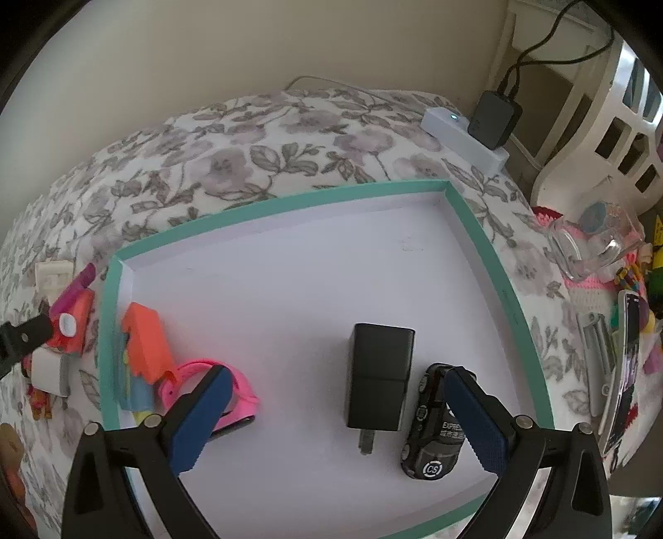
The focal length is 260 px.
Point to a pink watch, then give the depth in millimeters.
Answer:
(245, 398), 125 millimeters

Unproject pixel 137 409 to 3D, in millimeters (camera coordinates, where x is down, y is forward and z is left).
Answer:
(73, 111, 124)

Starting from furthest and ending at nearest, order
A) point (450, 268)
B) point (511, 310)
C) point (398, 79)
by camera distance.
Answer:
point (398, 79), point (450, 268), point (511, 310)

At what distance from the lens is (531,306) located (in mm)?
175

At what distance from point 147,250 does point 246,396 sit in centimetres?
14.3

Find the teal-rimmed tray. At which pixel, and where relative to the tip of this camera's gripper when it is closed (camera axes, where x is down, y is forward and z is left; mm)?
[289,203], offset (-100, 45, 34)

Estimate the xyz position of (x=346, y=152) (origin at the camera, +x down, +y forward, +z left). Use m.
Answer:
(-0.145, 0.238, -0.011)

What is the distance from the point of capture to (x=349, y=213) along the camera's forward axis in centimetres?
19.7

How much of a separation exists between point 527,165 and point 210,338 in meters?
0.461

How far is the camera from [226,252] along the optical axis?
0.183 m

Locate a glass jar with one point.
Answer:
(592, 245)

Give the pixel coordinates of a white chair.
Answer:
(600, 137)

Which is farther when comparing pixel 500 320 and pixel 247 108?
pixel 247 108

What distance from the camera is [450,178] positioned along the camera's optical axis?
23.1 centimetres

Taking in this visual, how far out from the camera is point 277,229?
19.1 cm

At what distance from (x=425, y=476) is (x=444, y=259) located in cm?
15.3

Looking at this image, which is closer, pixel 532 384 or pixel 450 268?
pixel 532 384

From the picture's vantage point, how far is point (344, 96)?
0.994 feet

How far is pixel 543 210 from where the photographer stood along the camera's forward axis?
0.231m

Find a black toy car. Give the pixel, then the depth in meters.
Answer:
[431, 447], 0.110 meters

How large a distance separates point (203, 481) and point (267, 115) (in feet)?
1.299

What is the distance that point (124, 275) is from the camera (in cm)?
16.2

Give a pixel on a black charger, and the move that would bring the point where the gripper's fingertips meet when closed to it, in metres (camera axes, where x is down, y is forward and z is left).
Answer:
(379, 373), offset (0.001, -0.017, -0.019)
